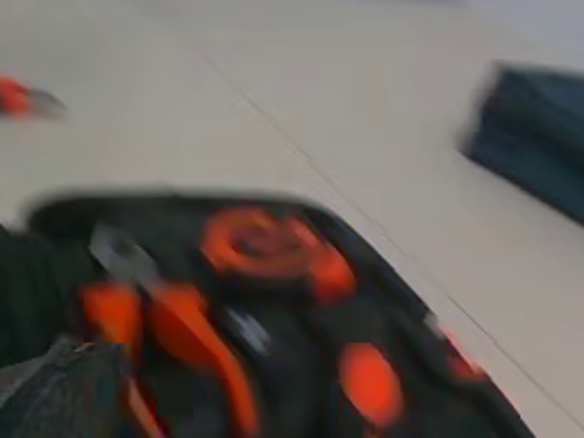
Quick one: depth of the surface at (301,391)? 30.2cm
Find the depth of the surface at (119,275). 34.3cm
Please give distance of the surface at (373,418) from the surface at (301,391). 3.0cm
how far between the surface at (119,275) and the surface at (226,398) 7.7cm
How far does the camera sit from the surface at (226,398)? 29.1cm
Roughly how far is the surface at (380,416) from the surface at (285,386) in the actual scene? 3.6cm
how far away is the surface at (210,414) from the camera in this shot 28.6cm
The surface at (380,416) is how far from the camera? 28.5cm
